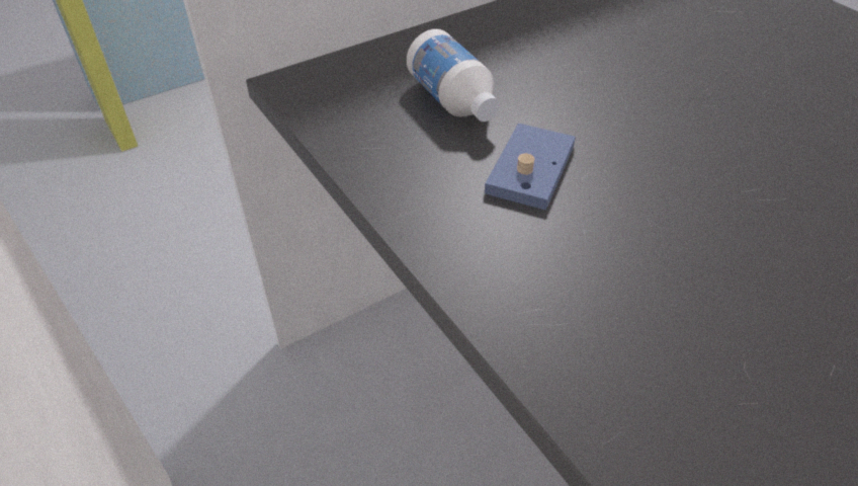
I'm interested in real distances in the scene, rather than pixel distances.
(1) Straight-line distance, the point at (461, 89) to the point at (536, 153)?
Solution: 4.5 inches.
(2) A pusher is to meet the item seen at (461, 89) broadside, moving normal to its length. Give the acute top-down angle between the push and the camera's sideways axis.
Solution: 29 degrees.
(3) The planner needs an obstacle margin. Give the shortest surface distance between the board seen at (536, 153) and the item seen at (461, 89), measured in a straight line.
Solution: 1.1 inches.
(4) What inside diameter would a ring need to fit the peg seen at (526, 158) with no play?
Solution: 0.7 inches.
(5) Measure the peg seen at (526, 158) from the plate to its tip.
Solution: 0.6 inches.
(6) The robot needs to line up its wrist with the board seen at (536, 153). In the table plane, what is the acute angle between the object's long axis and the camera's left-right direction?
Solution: 67 degrees.
